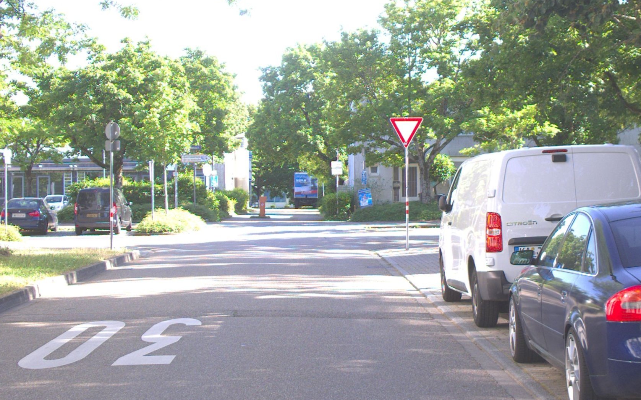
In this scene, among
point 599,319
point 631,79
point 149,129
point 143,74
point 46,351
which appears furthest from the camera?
point 143,74

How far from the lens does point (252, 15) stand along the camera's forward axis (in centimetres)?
2719

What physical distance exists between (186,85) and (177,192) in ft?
18.4

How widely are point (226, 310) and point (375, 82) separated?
44.6m

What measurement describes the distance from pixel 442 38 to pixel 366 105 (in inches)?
194

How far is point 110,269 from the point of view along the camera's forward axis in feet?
81.0

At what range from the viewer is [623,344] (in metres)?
7.86

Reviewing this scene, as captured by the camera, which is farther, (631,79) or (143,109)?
(143,109)

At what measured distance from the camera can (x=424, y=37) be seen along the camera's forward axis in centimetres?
5801

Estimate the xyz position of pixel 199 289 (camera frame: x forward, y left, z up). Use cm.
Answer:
(1954, 181, -133)

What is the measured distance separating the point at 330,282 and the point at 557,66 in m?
17.2

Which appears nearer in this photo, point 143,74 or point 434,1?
point 143,74

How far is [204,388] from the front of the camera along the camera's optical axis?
9981 millimetres

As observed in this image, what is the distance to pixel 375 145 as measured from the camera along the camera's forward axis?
64.4 m

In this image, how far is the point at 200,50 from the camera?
197ft

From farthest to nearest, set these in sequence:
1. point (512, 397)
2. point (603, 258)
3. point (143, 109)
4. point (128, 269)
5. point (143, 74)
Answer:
point (143, 109)
point (143, 74)
point (128, 269)
point (512, 397)
point (603, 258)

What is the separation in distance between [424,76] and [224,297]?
141 ft

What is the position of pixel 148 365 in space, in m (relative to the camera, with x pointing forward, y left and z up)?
(11.35, 1.49, -1.43)

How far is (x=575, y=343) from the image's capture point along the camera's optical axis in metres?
8.90

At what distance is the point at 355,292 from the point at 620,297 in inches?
441

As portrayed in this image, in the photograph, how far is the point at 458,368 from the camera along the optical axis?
37.2 feet

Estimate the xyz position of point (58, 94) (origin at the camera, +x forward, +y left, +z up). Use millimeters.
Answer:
(55495, 11123, 4440)

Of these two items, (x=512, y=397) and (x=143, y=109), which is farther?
(x=143, y=109)
